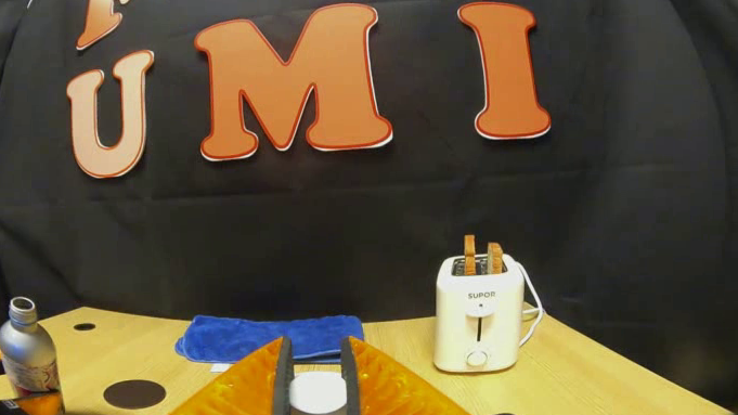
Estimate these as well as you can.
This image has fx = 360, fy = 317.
How much distance separates the camera from the spot at (x=401, y=284)?
0.638 m
Please report the distance between the lens and the spot at (x=434, y=153).
0.592 m
is the camera less than 1 m away from the spot at (x=209, y=166)
(yes/no)
yes
How much farther from the viewer is the spot at (x=56, y=177) than the spot at (x=160, y=349)?
0.088 m
